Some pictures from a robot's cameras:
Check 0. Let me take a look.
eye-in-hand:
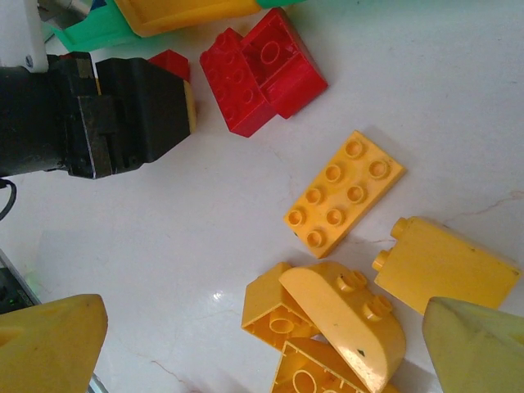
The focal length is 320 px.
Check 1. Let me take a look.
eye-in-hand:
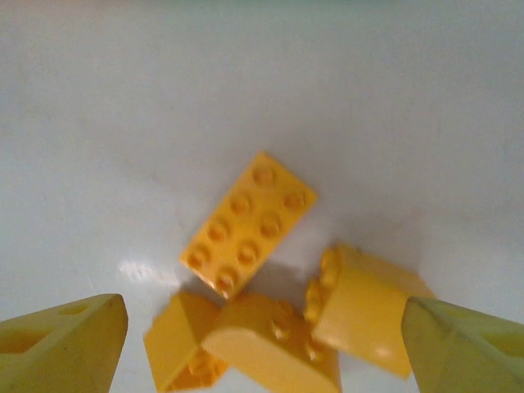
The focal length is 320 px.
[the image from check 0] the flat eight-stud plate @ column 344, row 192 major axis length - 0.063 m
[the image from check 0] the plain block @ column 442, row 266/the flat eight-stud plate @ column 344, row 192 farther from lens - The flat eight-stud plate
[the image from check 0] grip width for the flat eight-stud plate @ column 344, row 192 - 0.032 m
